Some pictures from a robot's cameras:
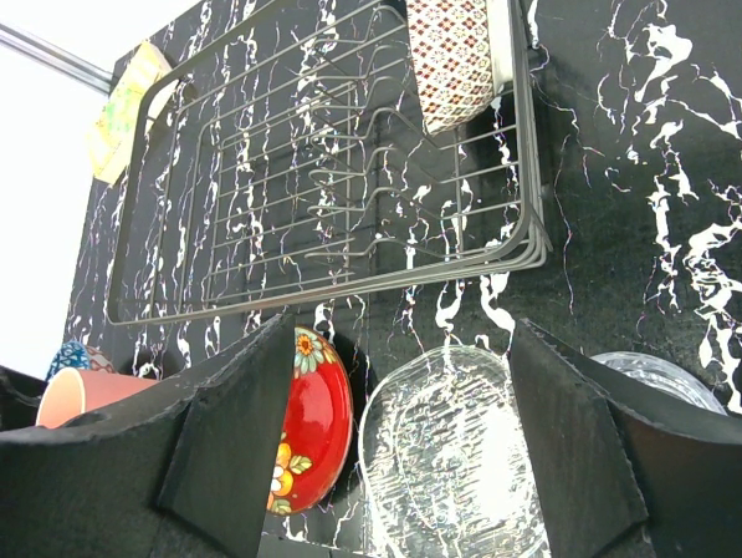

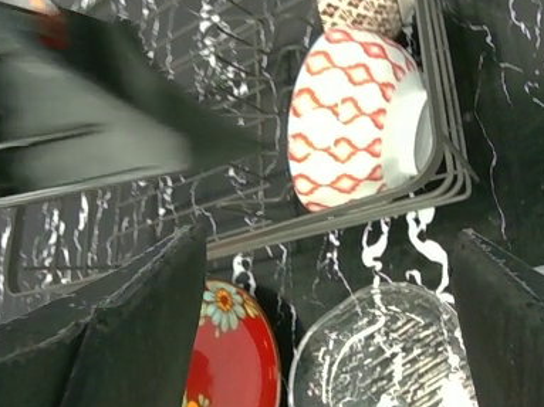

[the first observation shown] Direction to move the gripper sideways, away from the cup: right.
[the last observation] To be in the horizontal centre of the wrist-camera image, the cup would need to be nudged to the left.
